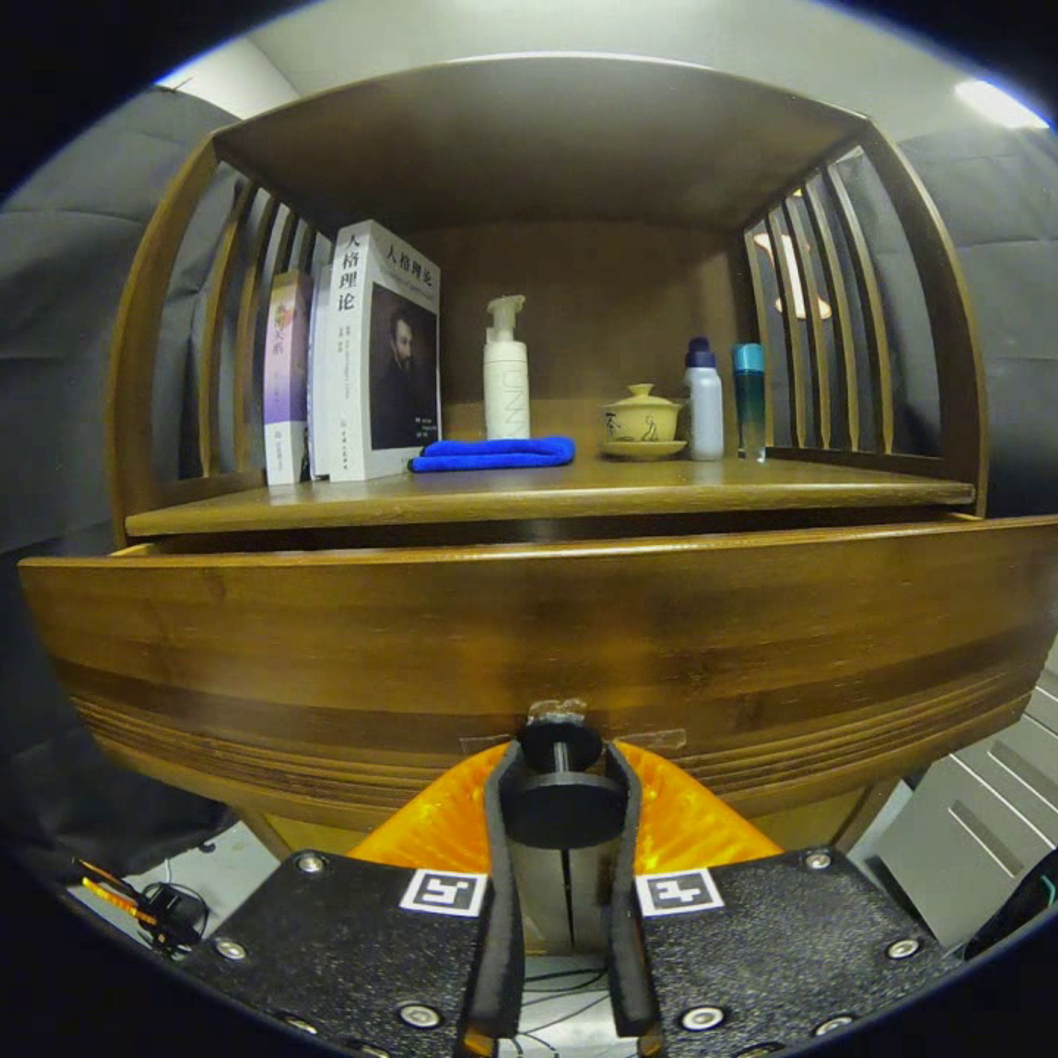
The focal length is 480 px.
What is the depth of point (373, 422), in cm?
35.9
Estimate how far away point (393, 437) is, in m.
0.392
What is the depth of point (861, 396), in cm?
34.1
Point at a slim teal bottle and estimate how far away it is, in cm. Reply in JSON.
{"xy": [750, 397], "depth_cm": 45.5}
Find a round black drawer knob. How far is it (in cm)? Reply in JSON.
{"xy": [562, 805], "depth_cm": 10.9}
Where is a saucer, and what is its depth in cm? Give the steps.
Pixel: (644, 451)
Edge pixels: (601, 450), (682, 449)
Apparent size = √((682 − 601)² + (450 − 449)²) = 81 px
Actual size ≈ 7.8 cm
Depth = focal length × actual size / apparent size = 480 × 7.8 / 81 = 46.2 cm
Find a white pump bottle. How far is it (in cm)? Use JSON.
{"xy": [506, 371], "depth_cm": 42.6}
